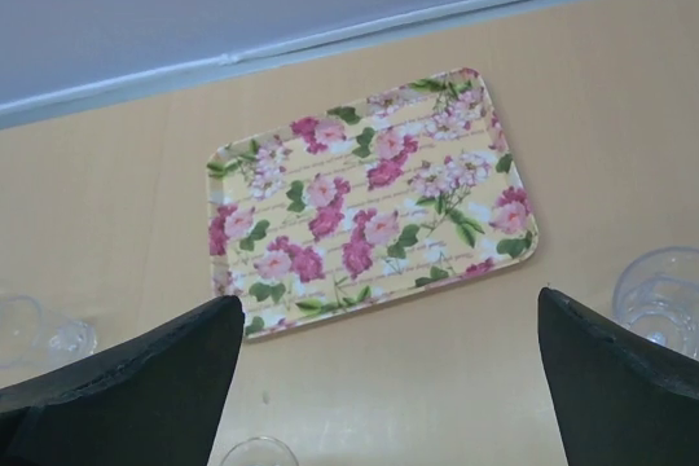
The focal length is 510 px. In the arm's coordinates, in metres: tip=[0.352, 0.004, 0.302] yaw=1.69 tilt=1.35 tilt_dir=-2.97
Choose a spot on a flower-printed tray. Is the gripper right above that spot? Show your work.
Flower-printed tray: pixel (382, 198)
Spot straight below the gripper: (487, 424)
Error right in the image ≈ -0.081 m
Error up in the image ≈ 0.202 m
Image right, in the arm's axes = (cos(yaw), sin(yaw)) = (cos(1.69), sin(1.69)) = (-0.119, 0.993)
Image up, in the arm's axes = (-sin(yaw), cos(yaw)) = (-0.993, -0.119)
Move = error right × image right + error up × image up = -0.081 × (-0.119, 0.993) + 0.202 × (-0.993, -0.119) = (-0.191, -0.104) m
Target = tip + move = (0.352, 0.004) + (-0.191, -0.104) = (0.161, -0.100) m
Distance to move = √((-0.191)² + (-0.104)²) = 0.217 m
Lined up (within 0.02 m)? 0.217 ≥ 0.02, so no
